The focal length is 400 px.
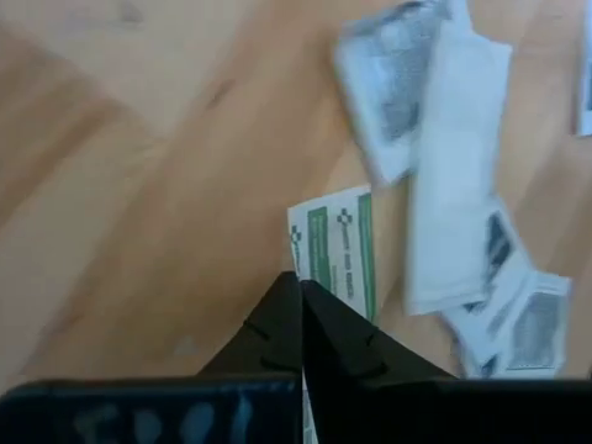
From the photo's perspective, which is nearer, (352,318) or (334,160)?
(352,318)

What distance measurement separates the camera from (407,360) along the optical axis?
65mm

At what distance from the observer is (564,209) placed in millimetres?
190

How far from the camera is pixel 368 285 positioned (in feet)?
0.42

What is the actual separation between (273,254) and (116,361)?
45 mm

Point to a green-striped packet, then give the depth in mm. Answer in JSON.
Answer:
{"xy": [343, 254], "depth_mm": 119}

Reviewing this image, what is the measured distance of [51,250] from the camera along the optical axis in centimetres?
7.6

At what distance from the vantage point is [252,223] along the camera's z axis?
0.10 metres

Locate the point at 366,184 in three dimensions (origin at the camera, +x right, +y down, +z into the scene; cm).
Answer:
(2.1, -1.1, 12.0)

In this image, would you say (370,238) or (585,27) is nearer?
(370,238)

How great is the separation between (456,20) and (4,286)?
0.14 m

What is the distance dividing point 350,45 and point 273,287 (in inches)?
2.63

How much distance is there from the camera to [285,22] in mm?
96

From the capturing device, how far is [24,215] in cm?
7.2

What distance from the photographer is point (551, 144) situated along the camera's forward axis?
0.17m

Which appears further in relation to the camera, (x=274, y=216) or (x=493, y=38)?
(x=493, y=38)

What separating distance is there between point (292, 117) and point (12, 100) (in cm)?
6.1

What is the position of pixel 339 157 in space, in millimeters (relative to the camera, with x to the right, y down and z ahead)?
(12, -18, 112)
